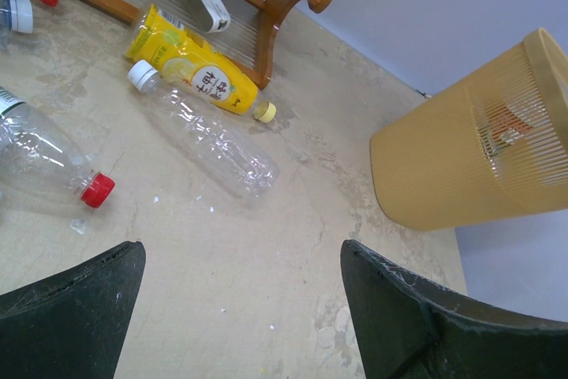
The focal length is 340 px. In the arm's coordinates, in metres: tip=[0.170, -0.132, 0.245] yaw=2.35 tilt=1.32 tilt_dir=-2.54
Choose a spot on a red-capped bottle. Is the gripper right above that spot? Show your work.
Red-capped bottle: pixel (13, 134)
Spot straight below the gripper: (111, 300)
Offset right in the image ≈ -0.110 m
Offset up in the image ≈ 0.115 m
Image right, in the arm's axes = (cos(yaw), sin(yaw)) = (cos(2.35), sin(2.35)) = (-0.703, 0.711)
Image up, in the arm's axes = (-sin(yaw), cos(yaw)) = (-0.711, -0.703)
Move = offset right × image right + offset up × image up = -0.110 × (-0.703, 0.711) + 0.115 × (-0.711, -0.703) = (-0.004, -0.159) m
New position = tip + move = (0.170, -0.132) + (-0.004, -0.159) = (0.166, -0.291) m
Length of the move = √((-0.004)² + (-0.159)²) = 0.159 m
Lined up (within 0.02 m)? 0.159 ≥ 0.02, so no
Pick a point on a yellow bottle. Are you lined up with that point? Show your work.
Yellow bottle: pixel (195, 66)
Spot straight below the gripper: (111, 300)
Offset right in the image ≈ 0.038 m
Offset up in the image ≈ 0.268 m
Image right, in the arm's axes = (cos(yaw), sin(yaw)) = (cos(2.35), sin(2.35)) = (-0.703, 0.711)
Image up, in the arm's axes = (-sin(yaw), cos(yaw)) = (-0.711, -0.703)
Move = offset right × image right + offset up × image up = 0.038 × (-0.703, 0.711) + 0.268 × (-0.711, -0.703) = (-0.217, -0.161) m
New position = tip + move = (0.170, -0.132) + (-0.217, -0.161) = (-0.047, -0.293) m
Length of the move = √((-0.217)² + (-0.161)²) = 0.270 m
Lined up (within 0.02 m)? 0.270 ≥ 0.02, so no
